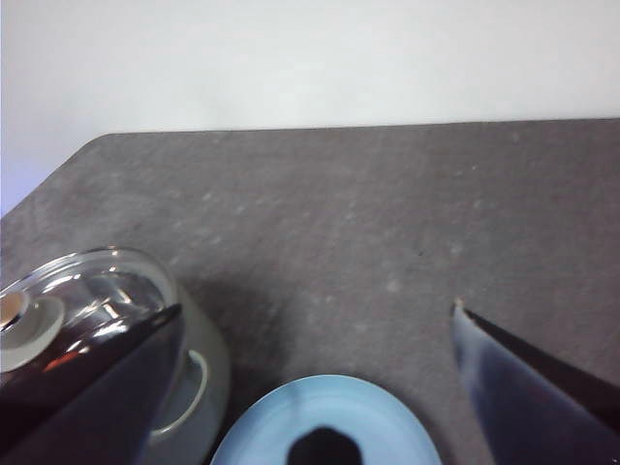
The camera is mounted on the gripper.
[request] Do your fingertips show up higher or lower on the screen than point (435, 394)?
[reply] Higher.
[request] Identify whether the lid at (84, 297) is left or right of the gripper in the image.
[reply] Left.
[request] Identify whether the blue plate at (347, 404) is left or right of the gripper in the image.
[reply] Right.
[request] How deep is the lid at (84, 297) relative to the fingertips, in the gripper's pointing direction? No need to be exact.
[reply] 28 cm.
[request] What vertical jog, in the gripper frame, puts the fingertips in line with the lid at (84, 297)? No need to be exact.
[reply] 15 cm down.
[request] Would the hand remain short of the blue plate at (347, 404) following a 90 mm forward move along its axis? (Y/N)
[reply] Y.
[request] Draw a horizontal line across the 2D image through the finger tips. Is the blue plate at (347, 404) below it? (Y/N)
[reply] Y.
